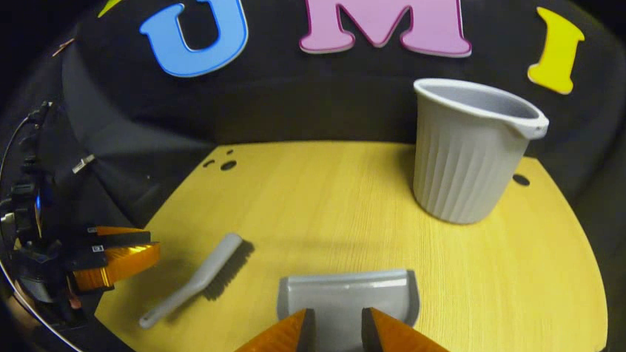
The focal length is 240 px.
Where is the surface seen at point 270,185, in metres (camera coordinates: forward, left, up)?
(0.534, 0.097, -0.022)

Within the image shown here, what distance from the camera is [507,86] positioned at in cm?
34.0

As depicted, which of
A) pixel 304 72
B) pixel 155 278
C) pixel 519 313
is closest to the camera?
pixel 519 313

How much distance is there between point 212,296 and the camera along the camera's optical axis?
1.016 feet

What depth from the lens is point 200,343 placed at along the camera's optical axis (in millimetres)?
237

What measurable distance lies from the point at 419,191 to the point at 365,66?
1.020 feet

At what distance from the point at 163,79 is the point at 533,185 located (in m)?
1.049

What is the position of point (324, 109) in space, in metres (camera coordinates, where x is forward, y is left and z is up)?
(0.573, -0.026, 0.190)

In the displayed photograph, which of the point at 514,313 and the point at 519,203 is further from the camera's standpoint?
the point at 519,203

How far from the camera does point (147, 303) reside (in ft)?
0.985

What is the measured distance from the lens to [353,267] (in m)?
0.322

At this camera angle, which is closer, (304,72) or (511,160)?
(511,160)

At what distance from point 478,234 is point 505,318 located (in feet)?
0.569

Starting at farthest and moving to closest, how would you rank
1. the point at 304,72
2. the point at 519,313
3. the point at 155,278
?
the point at 304,72, the point at 155,278, the point at 519,313

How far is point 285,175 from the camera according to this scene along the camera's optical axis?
1.827 ft

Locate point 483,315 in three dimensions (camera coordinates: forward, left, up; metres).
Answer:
(0.201, -0.230, -0.204)

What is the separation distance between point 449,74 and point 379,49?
152 millimetres

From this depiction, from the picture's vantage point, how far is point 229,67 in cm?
51.7

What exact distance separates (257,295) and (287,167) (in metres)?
0.358

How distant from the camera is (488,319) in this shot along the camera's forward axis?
19.2 centimetres

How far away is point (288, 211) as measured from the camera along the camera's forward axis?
0.453 meters

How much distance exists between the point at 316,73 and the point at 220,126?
0.345 metres
